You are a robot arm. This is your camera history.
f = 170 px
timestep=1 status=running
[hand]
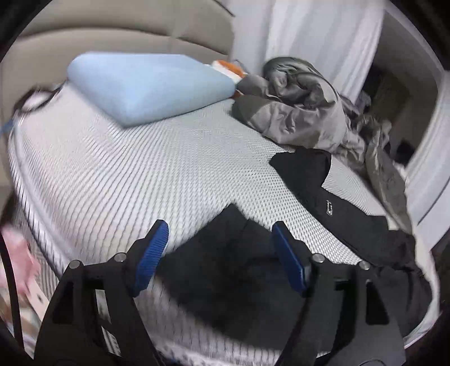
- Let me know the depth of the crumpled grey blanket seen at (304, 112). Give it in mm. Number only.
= 560
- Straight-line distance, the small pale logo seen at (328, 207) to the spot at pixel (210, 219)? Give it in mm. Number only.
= 350
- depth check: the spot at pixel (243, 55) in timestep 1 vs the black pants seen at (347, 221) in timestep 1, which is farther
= spot at pixel (243, 55) in timestep 1
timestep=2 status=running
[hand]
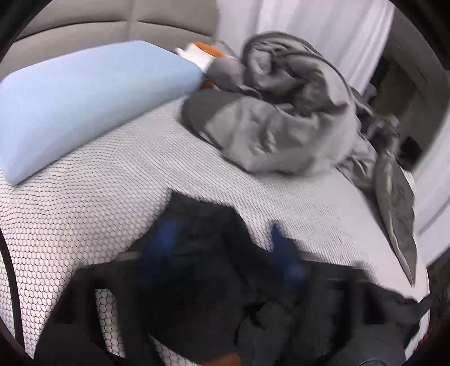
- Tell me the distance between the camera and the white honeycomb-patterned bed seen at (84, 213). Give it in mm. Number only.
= 224
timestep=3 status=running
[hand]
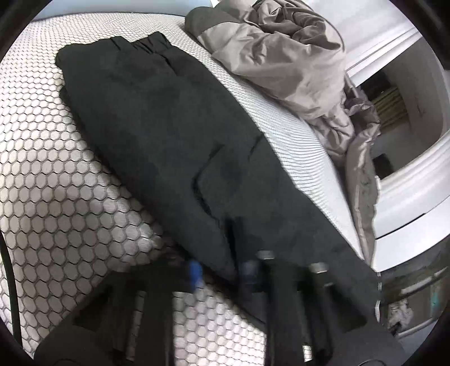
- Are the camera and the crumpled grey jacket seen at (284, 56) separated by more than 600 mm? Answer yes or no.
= no
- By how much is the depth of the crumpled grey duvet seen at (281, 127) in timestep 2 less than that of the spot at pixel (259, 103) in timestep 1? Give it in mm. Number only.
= 335
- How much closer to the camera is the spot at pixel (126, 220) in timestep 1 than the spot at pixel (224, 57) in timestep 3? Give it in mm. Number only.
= 154
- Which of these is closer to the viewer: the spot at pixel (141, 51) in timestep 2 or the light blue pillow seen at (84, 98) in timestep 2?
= light blue pillow seen at (84, 98) in timestep 2
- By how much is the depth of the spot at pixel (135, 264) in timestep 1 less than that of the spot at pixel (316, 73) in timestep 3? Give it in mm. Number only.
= 250
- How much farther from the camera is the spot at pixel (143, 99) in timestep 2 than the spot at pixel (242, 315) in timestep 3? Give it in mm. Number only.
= 294
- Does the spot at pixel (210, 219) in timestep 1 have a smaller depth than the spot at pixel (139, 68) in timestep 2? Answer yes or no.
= yes
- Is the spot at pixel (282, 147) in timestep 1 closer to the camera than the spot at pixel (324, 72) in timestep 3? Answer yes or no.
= no
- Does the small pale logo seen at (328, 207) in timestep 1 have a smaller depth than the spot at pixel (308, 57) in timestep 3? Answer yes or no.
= no
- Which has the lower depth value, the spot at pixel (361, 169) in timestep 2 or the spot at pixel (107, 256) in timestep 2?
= spot at pixel (107, 256) in timestep 2
